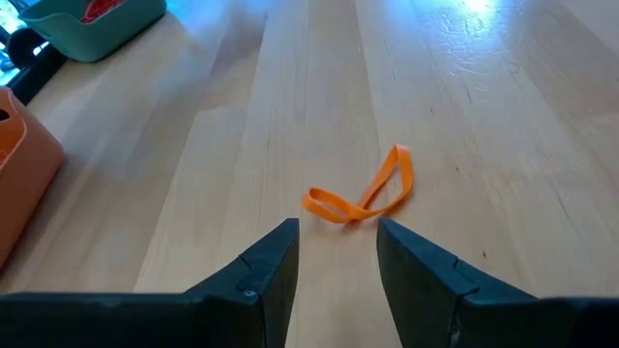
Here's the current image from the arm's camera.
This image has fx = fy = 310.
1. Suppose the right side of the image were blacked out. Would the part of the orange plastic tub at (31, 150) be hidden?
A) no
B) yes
A) no
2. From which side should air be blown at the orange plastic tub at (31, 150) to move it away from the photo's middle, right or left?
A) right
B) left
A) right
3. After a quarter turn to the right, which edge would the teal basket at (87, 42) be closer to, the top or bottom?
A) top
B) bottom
A) top
